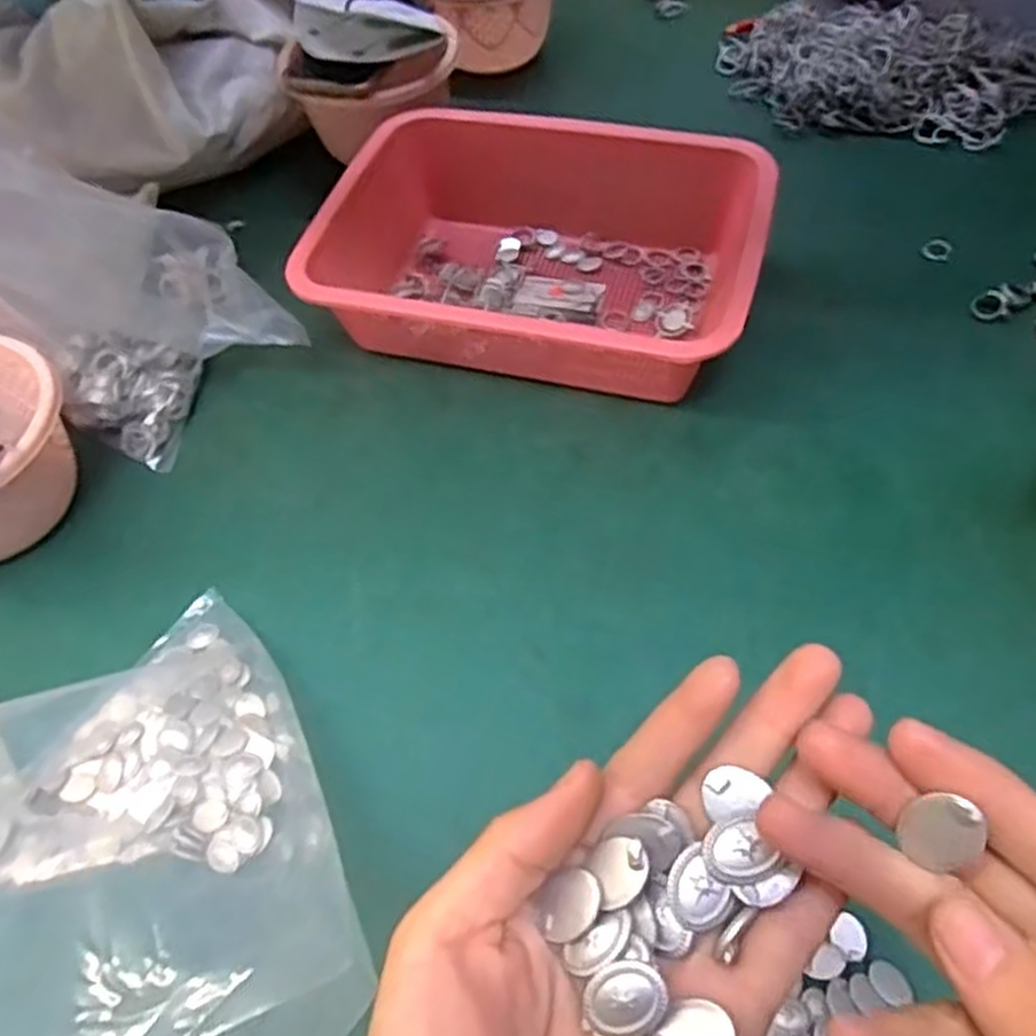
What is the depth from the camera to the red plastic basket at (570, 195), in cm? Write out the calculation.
Edges: (313, 216), (755, 293)
Physical size across the view: about 32.7 cm
Apparent size = sqrt((755 - 313)^2 + (293 - 216)^2) = 449 px
Focal length: about 850 px
Distance = focal length * physical size / apparent size = 850 * 32.7 / 449 = 61.9 cm
